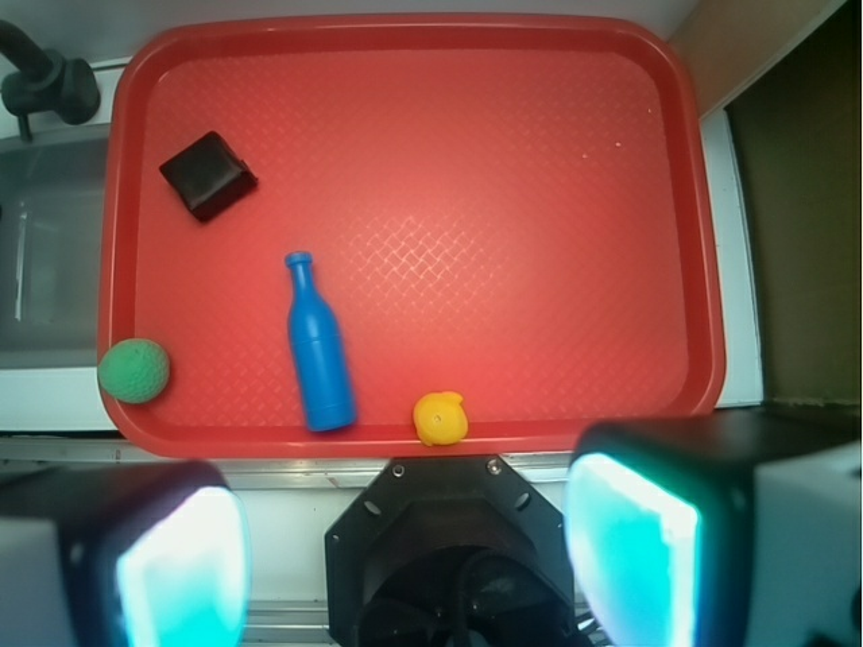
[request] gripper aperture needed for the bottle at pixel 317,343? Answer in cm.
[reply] 3.2 cm
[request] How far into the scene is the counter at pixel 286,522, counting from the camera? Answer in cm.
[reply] 29.0 cm
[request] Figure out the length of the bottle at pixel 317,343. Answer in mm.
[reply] 115 mm
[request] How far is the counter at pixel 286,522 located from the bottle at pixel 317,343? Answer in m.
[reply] 0.123 m
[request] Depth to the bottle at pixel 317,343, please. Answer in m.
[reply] 0.274 m
